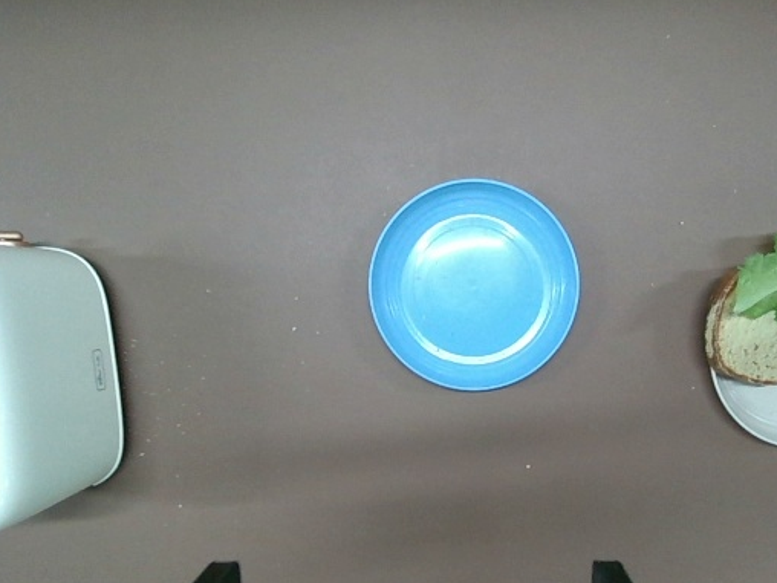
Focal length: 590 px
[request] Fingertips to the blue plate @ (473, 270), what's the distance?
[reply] 435mm
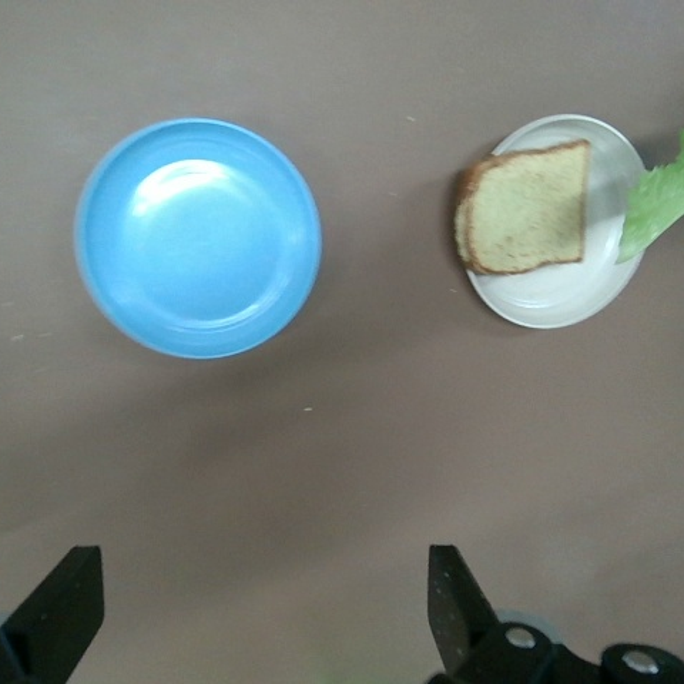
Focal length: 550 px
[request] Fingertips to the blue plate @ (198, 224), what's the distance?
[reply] 362mm
